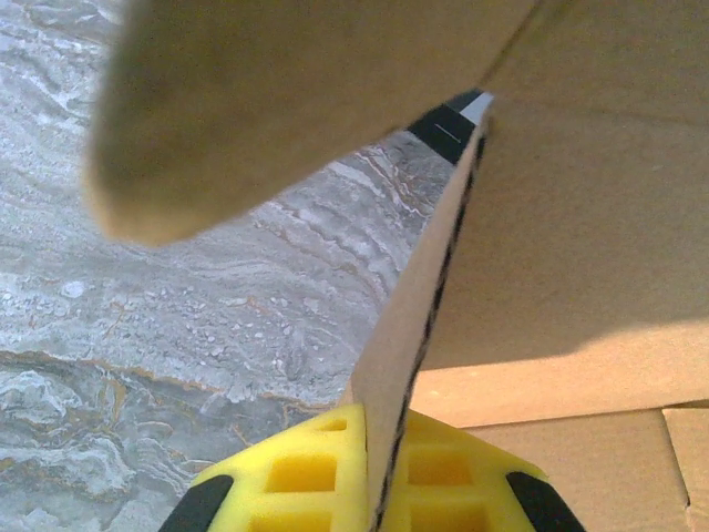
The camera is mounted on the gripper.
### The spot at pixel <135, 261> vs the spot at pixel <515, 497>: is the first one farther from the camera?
yep

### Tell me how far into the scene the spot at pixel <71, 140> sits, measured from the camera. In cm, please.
27.3 cm

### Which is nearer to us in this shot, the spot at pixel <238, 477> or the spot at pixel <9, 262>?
the spot at pixel <238, 477>

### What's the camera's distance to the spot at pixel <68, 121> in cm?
28.0 cm

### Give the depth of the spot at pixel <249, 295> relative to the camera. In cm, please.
24.7 cm

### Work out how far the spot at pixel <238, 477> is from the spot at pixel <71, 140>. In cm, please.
29.0 cm

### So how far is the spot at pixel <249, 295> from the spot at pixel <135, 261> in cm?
6.6 cm

